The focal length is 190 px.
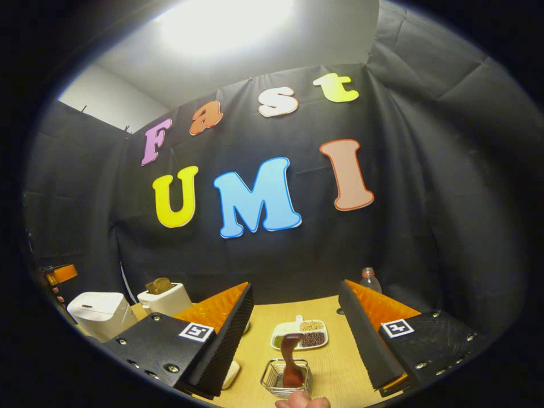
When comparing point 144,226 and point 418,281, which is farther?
point 144,226

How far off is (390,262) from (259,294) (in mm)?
558

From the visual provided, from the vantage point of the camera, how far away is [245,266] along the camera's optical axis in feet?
2.263

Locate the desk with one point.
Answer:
[331,362]

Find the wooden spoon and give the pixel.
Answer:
[287, 349]

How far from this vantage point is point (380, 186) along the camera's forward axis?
585mm

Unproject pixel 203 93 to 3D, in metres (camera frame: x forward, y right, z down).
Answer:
(1.635, -0.839, -1.452)

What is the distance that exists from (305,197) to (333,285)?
40.8 cm

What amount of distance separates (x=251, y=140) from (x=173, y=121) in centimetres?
62.2

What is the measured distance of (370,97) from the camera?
0.618 metres

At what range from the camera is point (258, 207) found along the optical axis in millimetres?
692

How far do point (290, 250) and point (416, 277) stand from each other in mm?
521

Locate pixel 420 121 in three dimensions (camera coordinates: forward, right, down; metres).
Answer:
(0.434, 0.533, -0.358)

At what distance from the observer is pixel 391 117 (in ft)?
1.824

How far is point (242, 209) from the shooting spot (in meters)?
0.711

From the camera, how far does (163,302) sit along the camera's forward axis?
1.511 feet

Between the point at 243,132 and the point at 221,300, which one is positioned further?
the point at 243,132

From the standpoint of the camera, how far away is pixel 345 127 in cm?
64.0

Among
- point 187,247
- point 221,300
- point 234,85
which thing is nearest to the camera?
point 221,300
